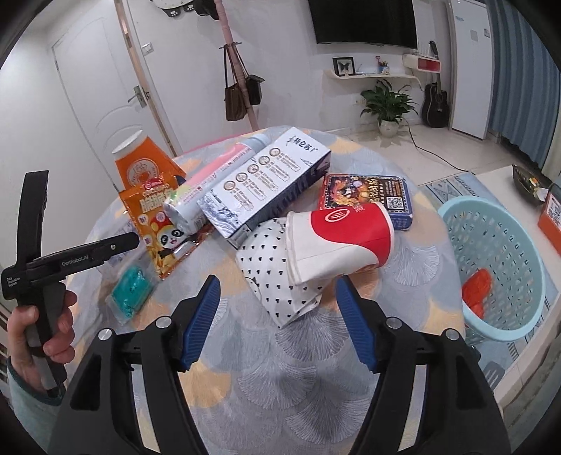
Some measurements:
* **camera proximity the spot at x=170, y=91 vs the spot at x=167, y=237:** The spot at x=167, y=237.
* **pixel of the red-and-white paper cup:** x=340, y=238
* **the blue-white carton z distance from camera:** 201 millimetres.
